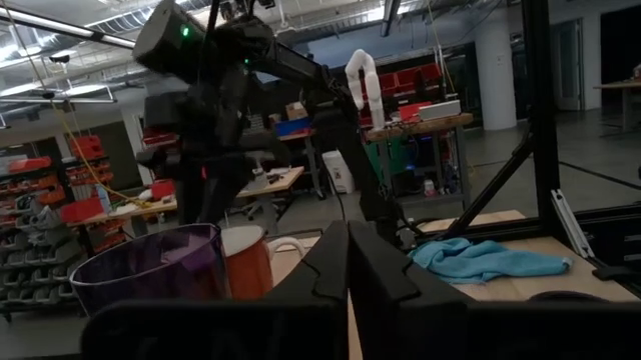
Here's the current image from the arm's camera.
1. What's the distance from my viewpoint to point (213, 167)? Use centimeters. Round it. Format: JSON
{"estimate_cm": 35}
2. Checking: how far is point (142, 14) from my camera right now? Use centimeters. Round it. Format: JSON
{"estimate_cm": 362}
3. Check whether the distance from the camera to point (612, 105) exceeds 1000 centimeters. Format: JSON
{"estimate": false}
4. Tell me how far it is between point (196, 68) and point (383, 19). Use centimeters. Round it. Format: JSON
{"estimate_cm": 521}
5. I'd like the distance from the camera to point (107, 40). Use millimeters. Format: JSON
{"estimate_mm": 3755}
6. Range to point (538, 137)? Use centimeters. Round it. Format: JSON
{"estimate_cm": 69}
